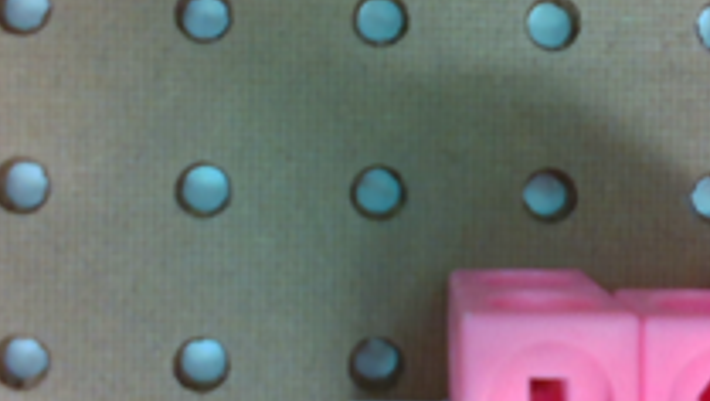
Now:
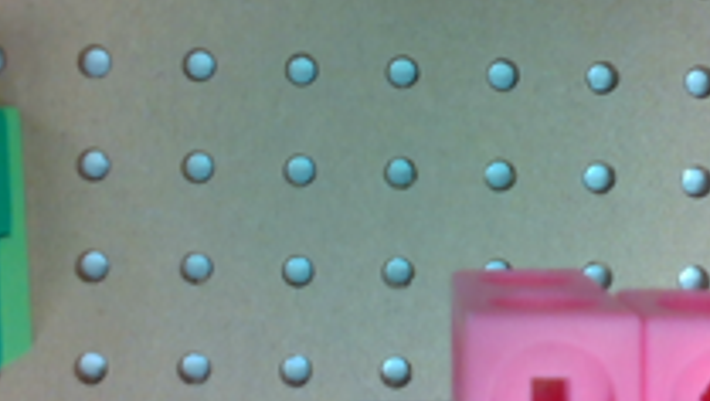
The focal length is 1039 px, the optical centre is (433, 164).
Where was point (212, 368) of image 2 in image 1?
out of view
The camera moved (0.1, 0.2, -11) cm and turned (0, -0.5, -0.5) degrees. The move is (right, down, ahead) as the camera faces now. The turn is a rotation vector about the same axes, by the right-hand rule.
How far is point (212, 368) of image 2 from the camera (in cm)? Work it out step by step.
Match in image 1: out of view, so can't triangulate
Depth by eye: about 26.2 cm
